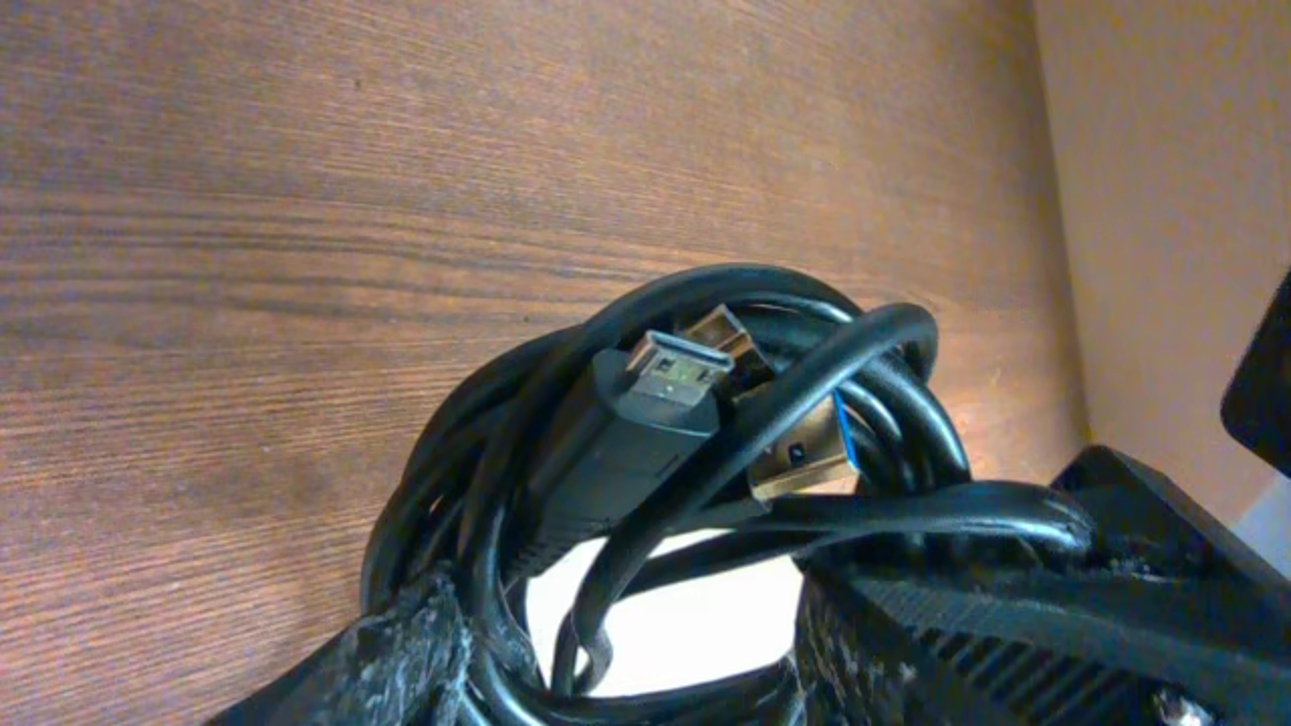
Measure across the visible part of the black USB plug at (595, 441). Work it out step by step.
Real size ≈ 1.6 cm
Opposite edges: (561, 406), (646, 494)
Apparent size = √((646 − 561)² + (494 − 406)²) = 122 px
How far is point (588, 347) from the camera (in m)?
0.085
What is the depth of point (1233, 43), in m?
0.648
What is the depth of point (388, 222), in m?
0.224
